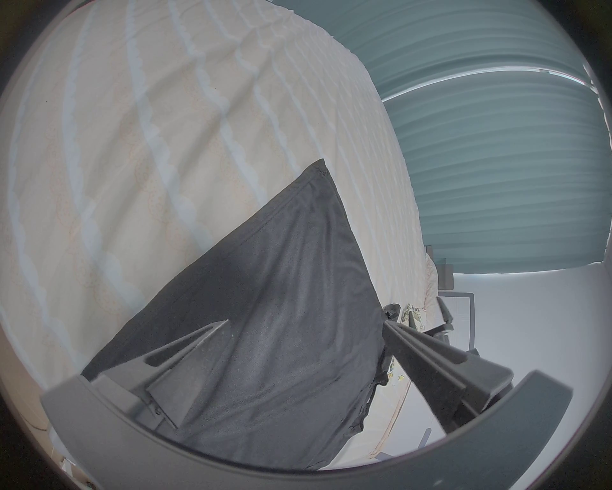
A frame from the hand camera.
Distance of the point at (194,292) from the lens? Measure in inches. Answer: 4.7
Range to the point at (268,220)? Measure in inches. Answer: 7.0
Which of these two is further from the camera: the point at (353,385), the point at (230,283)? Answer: point at (353,385)
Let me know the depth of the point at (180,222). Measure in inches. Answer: 4.6
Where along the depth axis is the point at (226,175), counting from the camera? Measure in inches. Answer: 5.7
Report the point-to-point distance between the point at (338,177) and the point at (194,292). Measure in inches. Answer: 11.0
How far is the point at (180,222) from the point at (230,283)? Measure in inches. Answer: 2.7
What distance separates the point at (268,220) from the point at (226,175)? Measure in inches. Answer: 2.5
